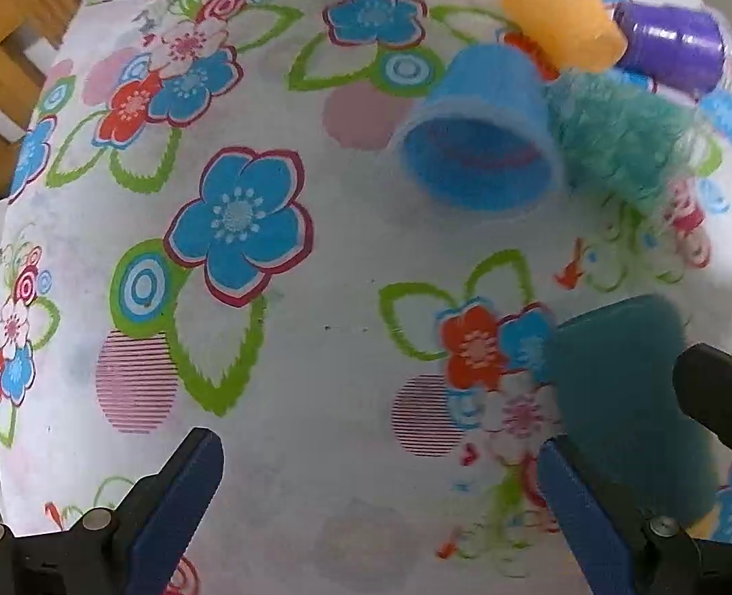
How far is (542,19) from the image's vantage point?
0.20 m

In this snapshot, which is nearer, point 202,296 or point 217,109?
point 202,296

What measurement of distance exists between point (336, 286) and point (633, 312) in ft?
0.45

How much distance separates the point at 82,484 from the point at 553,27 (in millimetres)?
398

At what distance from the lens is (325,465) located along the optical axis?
0.601ft

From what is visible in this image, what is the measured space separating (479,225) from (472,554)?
0.16m

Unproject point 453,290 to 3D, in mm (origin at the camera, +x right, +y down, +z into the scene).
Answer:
(43, -4, 201)

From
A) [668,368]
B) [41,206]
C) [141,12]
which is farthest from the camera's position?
[141,12]

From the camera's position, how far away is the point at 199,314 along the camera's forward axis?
0.21 metres

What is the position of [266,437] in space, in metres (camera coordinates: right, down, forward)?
(-0.048, 0.067, 0.189)

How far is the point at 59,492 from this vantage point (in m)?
0.19

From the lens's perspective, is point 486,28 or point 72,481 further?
point 486,28

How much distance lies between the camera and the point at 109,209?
0.764 ft

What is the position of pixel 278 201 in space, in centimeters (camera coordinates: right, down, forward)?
(-4.8, -5.3, 22.2)

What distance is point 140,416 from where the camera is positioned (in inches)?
7.71

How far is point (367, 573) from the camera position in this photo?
167 millimetres

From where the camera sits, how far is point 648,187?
162 millimetres

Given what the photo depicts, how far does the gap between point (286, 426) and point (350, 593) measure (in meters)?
0.09

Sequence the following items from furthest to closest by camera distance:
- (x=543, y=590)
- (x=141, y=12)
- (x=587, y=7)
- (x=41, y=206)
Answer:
(x=141, y=12), (x=41, y=206), (x=587, y=7), (x=543, y=590)

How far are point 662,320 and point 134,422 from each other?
0.26 meters

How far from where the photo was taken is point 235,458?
0.614 feet

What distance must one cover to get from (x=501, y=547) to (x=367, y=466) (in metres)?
0.08

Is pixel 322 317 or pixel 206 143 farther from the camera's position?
pixel 206 143
